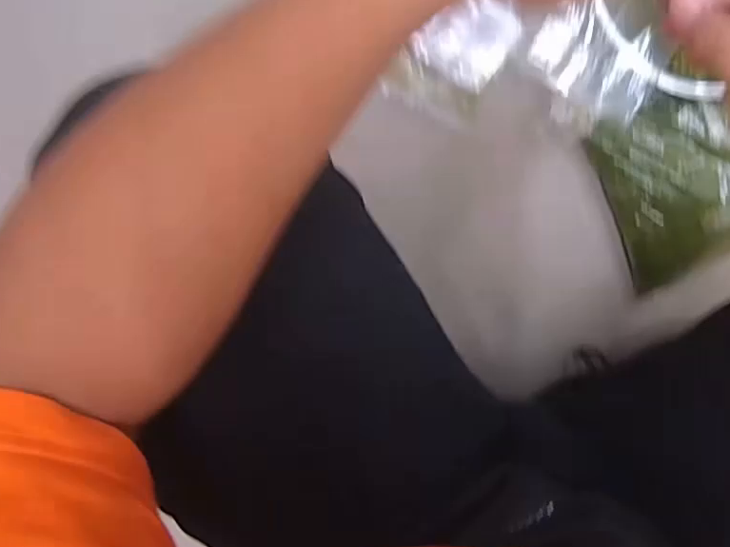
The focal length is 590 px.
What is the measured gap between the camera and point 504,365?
0.656 m

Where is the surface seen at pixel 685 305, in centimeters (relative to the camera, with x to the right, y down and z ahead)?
(35.0, 4.2, 58.2)

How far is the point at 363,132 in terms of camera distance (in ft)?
1.779

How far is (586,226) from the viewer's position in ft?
1.834

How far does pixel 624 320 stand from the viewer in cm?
60.8

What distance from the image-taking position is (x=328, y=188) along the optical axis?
12.97 inches

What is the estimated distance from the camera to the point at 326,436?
35.4 cm

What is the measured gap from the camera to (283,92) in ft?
0.567

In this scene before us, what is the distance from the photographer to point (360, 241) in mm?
334

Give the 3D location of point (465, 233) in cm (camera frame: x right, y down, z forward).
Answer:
(10.1, -4.0, 58.3)

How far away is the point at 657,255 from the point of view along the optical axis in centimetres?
53.7
